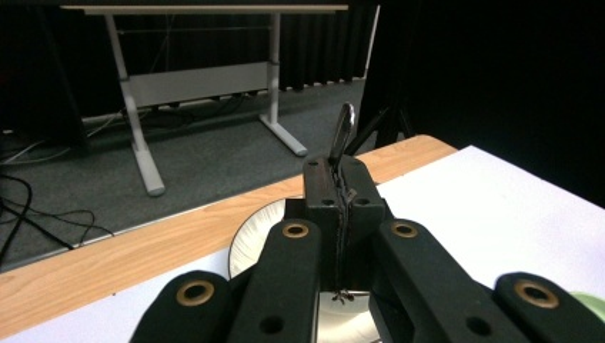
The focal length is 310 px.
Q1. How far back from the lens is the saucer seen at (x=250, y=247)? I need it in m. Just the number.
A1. 0.32

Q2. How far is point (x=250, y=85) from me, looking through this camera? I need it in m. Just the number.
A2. 1.72

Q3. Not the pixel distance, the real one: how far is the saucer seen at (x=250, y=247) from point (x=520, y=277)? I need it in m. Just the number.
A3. 0.28

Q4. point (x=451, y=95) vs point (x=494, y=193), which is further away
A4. point (x=451, y=95)

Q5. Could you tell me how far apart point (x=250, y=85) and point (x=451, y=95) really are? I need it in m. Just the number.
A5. 1.04

